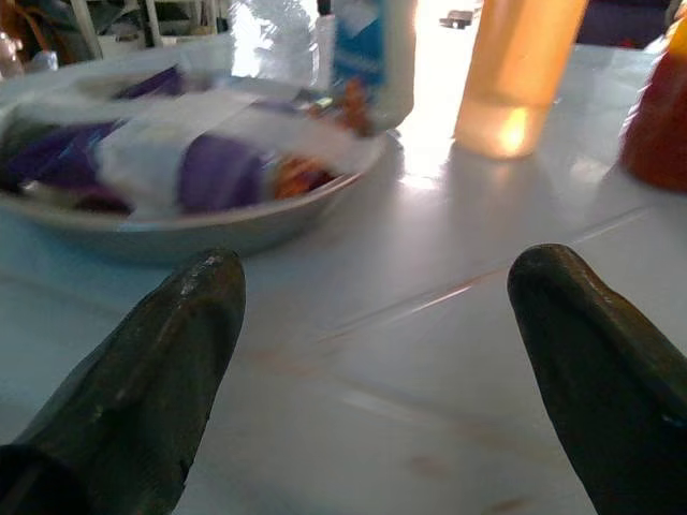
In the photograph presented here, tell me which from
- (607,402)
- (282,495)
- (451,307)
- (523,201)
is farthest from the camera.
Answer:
(523,201)

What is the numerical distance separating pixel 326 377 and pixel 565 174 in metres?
0.223

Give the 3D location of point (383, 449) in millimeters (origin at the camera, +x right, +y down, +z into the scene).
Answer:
(11, 52, 114)

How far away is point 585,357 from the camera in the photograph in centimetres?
7.3

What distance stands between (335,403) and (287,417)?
1.5 centimetres

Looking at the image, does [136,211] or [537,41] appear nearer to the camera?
[136,211]

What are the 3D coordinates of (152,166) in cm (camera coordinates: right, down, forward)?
(-7.4, -3.4, 16.8)

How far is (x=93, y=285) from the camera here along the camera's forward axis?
163mm

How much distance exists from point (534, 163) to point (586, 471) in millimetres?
250

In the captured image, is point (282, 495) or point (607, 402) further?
point (282, 495)

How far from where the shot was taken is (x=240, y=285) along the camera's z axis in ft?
0.311

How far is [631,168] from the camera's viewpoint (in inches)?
11.05

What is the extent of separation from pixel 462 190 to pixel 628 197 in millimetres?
98

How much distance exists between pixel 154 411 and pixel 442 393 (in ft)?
0.298

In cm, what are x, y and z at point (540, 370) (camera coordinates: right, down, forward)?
(3.9, 2.3, 8.6)

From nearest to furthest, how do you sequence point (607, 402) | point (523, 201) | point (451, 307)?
point (607, 402)
point (451, 307)
point (523, 201)

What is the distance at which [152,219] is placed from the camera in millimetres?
156

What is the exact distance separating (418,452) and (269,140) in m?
0.136

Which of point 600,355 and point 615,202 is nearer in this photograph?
point 600,355

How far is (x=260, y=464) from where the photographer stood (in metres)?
0.107

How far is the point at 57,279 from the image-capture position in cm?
16.5

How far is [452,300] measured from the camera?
16.7cm

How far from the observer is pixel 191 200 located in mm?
167
